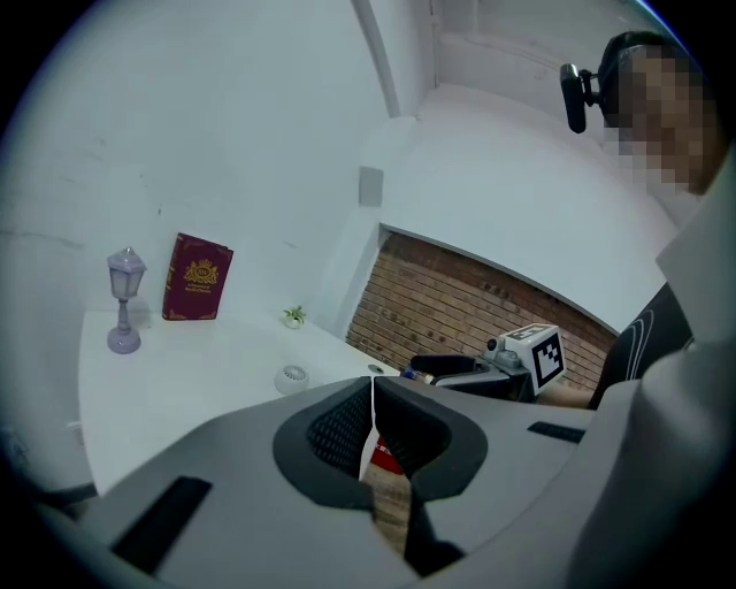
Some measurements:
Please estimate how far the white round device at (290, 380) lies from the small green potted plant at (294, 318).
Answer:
13.4 in
